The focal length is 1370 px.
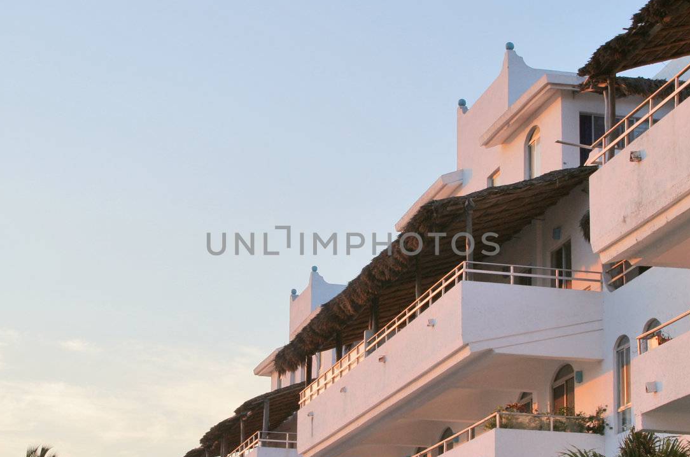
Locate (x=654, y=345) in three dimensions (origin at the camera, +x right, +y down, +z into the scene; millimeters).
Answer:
(4358, 1644, 19249)

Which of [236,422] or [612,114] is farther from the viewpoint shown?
[236,422]

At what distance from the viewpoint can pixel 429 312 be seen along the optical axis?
25.7 metres

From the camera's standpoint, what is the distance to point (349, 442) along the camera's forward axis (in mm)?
33736

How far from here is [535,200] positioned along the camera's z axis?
85.5 feet

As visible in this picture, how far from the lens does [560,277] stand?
24774 mm

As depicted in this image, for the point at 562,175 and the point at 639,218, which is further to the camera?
the point at 562,175

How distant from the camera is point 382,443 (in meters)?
33.5

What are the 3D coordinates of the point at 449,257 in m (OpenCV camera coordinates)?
(2.12, 0.59, 27.77)

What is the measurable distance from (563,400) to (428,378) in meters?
2.58

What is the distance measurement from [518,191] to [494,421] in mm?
4229

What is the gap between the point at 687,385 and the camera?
1687 centimetres

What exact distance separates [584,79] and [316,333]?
36.0ft

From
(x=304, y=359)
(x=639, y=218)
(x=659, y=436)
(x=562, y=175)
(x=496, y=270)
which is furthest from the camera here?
(x=304, y=359)

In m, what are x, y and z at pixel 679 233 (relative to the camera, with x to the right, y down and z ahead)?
(4.22, 0.07, 17.26)

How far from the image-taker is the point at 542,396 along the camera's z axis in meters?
26.7

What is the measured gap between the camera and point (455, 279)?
24.9 m

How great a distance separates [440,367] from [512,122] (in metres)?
6.76

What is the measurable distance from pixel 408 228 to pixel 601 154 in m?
6.11

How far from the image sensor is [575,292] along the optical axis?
2443 cm

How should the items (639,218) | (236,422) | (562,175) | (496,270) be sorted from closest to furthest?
(639,218)
(562,175)
(496,270)
(236,422)

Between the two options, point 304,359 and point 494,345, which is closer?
point 494,345

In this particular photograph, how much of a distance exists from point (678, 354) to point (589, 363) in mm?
7639
